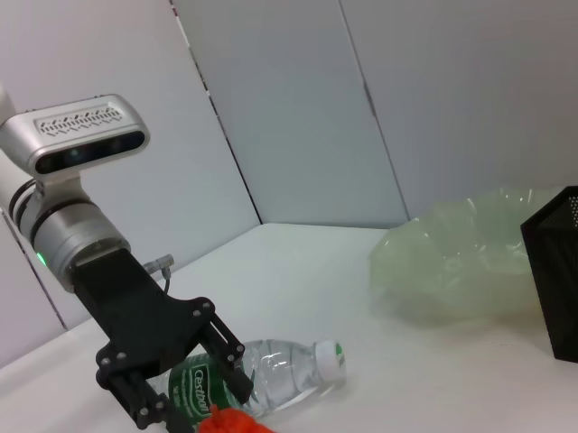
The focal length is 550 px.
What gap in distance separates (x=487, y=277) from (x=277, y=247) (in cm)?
49.7

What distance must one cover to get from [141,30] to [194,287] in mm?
454

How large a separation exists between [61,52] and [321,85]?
0.426 m

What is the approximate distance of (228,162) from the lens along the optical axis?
3.486 feet

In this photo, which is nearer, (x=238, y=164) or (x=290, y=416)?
(x=290, y=416)

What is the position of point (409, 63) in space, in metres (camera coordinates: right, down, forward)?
(0.133, -0.180, 0.641)

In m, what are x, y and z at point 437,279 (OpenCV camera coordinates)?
(0.154, 0.067, 0.595)

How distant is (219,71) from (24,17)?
1.015 feet

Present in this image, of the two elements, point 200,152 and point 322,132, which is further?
point 200,152

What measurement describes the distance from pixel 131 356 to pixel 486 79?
0.443m

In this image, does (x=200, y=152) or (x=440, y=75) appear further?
(x=200, y=152)

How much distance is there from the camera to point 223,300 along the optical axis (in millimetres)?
774

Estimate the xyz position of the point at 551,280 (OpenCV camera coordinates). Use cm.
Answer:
(17.6, 4.3, 37.9)

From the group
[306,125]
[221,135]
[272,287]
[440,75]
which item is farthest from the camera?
[221,135]

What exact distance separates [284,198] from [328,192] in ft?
0.431

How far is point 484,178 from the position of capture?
64.3 centimetres

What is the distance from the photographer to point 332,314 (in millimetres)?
611

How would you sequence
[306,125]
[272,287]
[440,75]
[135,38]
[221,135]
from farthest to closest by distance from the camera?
[221,135]
[135,38]
[306,125]
[272,287]
[440,75]

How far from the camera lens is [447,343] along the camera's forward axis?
479 mm

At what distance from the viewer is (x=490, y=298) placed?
0.477 m

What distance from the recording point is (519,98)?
1.840 feet

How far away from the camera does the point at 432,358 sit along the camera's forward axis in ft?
1.532

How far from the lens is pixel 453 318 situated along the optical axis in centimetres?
51.1
